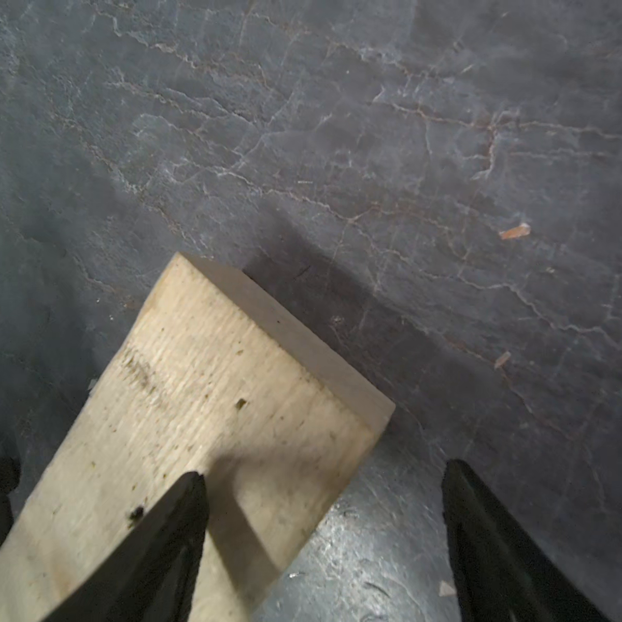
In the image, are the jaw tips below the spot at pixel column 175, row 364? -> Yes
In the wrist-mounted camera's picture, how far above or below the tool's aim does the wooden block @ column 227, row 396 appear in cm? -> Up: 2.5 centimeters
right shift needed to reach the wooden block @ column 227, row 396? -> No
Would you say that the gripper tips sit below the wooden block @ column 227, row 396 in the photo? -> Yes
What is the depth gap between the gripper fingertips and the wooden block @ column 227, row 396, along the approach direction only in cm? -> 1.1 centimeters
